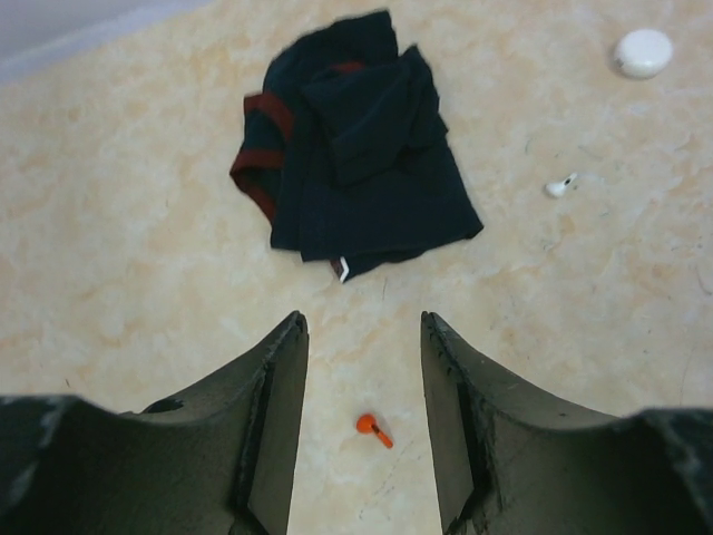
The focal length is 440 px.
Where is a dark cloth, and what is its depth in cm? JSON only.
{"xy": [345, 162], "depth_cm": 34.6}
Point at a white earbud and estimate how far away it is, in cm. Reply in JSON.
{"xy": [555, 190], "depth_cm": 38.5}
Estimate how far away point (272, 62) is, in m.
0.437
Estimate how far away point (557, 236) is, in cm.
37.7
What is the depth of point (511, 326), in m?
0.357
